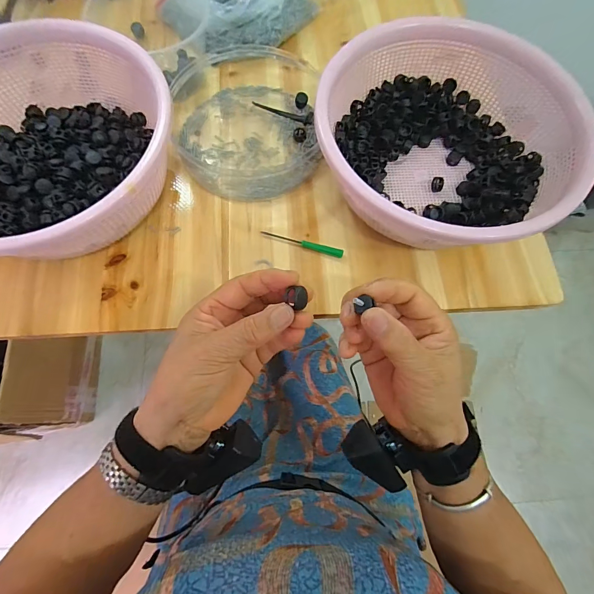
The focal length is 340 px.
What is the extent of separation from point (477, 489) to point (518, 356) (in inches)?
43.50

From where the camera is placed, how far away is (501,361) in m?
1.161

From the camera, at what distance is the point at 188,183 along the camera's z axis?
429 millimetres

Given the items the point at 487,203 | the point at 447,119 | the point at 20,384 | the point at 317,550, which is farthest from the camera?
the point at 20,384

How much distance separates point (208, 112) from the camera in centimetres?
46.6

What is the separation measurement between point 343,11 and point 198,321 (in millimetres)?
594

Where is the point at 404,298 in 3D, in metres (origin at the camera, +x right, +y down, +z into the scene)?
(0.076, 0.001, 0.238)

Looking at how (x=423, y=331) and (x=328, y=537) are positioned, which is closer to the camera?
(x=423, y=331)

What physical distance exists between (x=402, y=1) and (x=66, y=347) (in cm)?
104.4

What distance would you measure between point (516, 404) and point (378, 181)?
3.562ft

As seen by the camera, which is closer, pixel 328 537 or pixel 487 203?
pixel 328 537

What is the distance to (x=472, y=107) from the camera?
0.446 meters

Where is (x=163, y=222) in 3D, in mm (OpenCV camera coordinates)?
(-162, -90, 411)

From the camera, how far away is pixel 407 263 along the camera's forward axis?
0.399 m

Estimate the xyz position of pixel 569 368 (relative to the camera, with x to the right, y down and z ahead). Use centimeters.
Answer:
(93.7, 24.5, 116.4)

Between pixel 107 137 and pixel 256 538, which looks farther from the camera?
pixel 107 137

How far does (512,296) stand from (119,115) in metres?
0.522

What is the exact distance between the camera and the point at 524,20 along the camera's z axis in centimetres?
129.8

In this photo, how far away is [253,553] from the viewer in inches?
9.00

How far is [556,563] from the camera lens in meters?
1.022

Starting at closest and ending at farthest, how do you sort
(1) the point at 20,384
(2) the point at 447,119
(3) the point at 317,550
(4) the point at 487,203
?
1. (3) the point at 317,550
2. (4) the point at 487,203
3. (2) the point at 447,119
4. (1) the point at 20,384

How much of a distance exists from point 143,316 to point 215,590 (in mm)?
261

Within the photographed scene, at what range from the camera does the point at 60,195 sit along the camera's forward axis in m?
0.350
